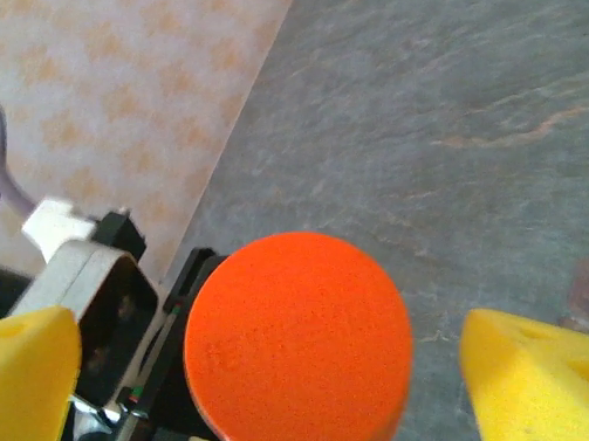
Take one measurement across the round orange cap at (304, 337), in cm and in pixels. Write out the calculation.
Physical size ≈ 4.8 cm
Opposite edges: (185, 337), (411, 337)
Size in the image = 411 - 185 = 226 px
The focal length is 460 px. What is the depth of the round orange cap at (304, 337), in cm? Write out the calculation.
Distance from the camera = focal length × physical size / size in the image = 460 × 4.8 / 226 = 9.8 cm
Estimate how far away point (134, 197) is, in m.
0.750
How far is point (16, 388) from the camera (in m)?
0.072
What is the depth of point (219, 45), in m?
0.760
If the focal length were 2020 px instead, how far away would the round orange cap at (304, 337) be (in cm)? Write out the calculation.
Distance from the camera = focal length × physical size / size in the image = 2020 × 4.8 / 226 = 42.9 cm
